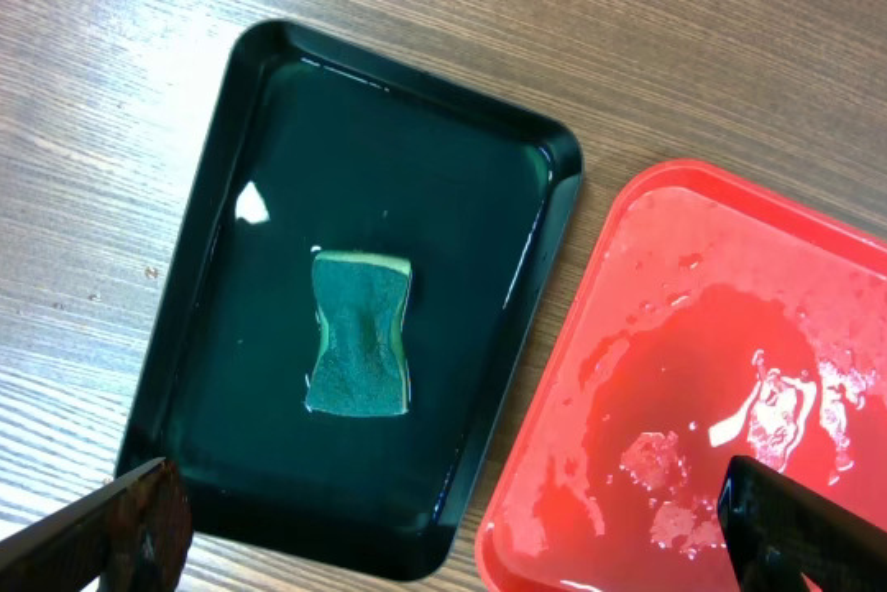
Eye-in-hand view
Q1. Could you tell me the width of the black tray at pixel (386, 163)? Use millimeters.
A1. 195

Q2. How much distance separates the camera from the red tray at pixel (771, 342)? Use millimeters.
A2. 345

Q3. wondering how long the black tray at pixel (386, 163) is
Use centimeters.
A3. 27.4

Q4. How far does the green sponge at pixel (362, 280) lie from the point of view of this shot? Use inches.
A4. 11.2

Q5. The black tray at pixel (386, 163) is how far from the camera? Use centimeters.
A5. 30.5

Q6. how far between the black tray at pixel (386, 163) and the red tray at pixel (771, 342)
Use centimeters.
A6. 27.0

